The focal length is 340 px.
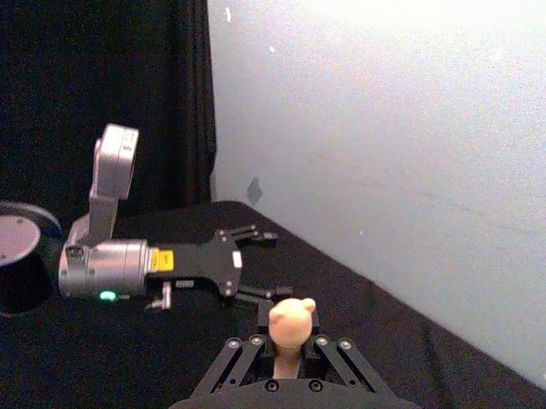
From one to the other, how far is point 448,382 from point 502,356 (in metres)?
0.100

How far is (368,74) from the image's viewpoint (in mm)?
518

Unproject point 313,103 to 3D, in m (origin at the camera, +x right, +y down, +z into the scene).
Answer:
(0.079, -0.189, 0.625)

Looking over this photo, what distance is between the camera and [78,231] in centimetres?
29.6

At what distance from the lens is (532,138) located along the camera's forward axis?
14.24 inches

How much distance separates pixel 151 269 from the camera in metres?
0.336

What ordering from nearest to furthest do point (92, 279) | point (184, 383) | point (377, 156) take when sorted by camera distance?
point (92, 279)
point (184, 383)
point (377, 156)

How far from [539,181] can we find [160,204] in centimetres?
89.3

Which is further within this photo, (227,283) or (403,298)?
(403,298)

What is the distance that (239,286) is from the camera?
34.8cm

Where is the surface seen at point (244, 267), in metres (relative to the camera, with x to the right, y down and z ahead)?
(-0.048, 0.113, 0.611)

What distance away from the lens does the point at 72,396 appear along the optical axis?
0.349m

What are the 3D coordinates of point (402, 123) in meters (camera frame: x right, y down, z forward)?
(0.191, -0.118, 0.486)

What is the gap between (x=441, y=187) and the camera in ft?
1.493

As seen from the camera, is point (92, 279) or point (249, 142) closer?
point (92, 279)

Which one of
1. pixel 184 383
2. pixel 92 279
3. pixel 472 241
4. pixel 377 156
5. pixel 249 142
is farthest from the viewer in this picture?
pixel 249 142

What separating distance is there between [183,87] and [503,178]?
78.0 cm

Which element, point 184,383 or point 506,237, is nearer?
point 184,383

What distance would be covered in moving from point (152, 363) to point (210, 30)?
0.814 m

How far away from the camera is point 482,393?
1.238ft

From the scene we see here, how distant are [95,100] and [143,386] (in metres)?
0.724

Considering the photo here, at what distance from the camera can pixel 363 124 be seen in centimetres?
54.1

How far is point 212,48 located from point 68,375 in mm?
802
